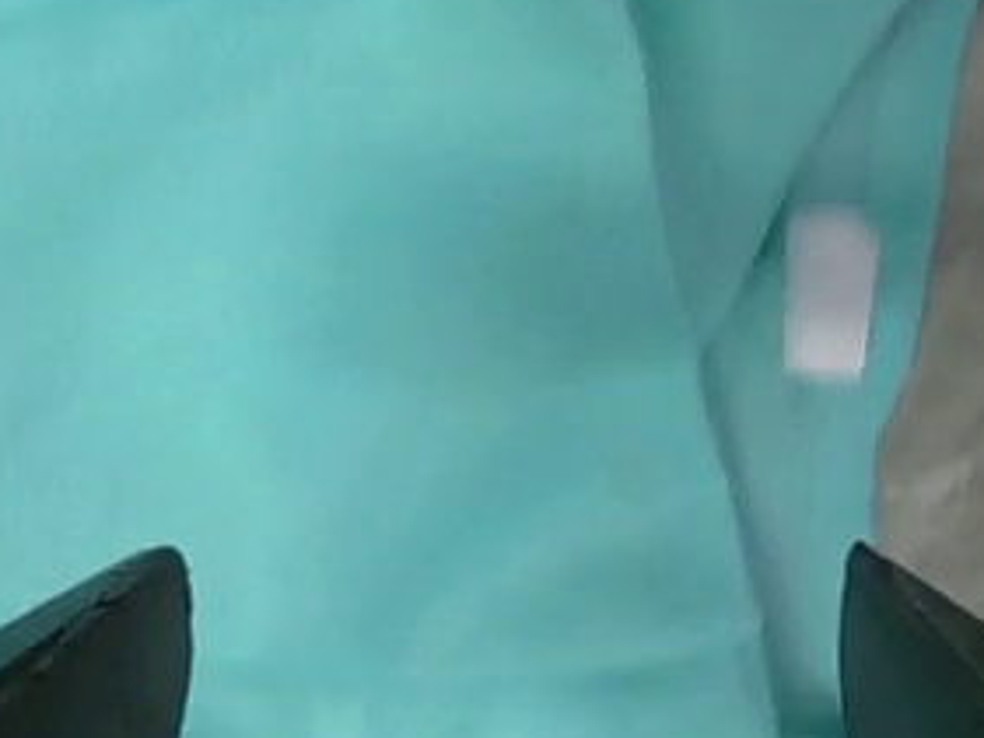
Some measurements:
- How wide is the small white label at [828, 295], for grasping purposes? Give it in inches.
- 0.6 inches
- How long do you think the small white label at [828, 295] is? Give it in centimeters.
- 3.1 centimeters
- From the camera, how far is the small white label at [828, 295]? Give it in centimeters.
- 24.1 centimeters
